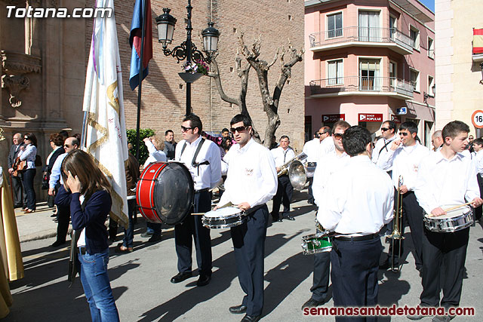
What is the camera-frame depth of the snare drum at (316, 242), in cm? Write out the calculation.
Opposite edges: (301, 245), (331, 241)
Physical size parallel to the image plane ≈ 27.0 cm
Size in pixels = √((331 − 301)² + (245 − 241)²) = 30 px
Focal length ≈ 400 px
Distance = focal length × physical size ÷ size in pixels = 400 × 27.0 ÷ 30 = 360.0 cm
